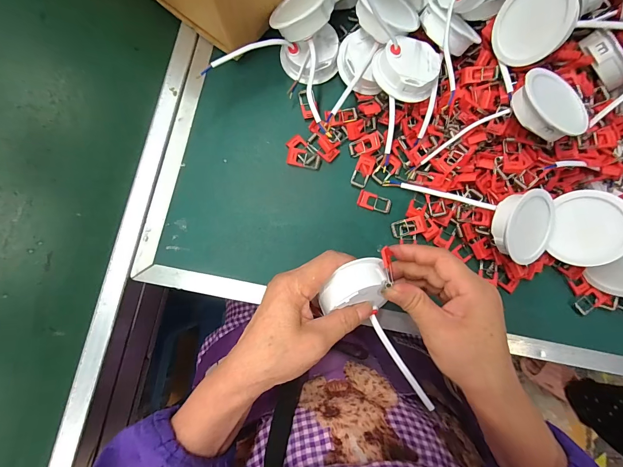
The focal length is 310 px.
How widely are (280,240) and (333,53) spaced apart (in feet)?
0.706

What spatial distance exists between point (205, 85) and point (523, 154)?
1.154ft

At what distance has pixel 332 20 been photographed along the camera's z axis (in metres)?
0.378

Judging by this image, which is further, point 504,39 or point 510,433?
point 504,39

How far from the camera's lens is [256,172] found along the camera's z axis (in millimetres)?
351

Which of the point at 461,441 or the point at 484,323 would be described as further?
the point at 461,441

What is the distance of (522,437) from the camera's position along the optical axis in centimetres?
22.2

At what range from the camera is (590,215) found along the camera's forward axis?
303mm

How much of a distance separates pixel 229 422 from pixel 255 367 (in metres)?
0.051

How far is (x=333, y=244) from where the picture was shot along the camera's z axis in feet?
1.110

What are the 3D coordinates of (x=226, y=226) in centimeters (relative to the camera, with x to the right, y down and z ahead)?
(-9.3, -0.7, 34.2)

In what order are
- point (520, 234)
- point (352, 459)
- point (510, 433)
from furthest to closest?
point (520, 234) → point (352, 459) → point (510, 433)

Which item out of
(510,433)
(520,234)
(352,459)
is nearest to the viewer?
(510,433)

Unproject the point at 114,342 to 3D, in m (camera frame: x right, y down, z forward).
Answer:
(-0.205, 0.113, 0.327)

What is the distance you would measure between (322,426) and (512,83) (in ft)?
1.254

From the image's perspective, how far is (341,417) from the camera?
0.291 m

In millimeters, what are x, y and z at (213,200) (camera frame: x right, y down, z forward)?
(-108, -37, 346)

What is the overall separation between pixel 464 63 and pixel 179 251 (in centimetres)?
38.2

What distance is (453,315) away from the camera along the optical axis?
242mm

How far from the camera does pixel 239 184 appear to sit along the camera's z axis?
1.149 feet

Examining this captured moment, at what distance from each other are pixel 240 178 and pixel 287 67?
0.141 m

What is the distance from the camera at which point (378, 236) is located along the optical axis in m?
0.340

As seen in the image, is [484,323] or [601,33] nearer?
[484,323]
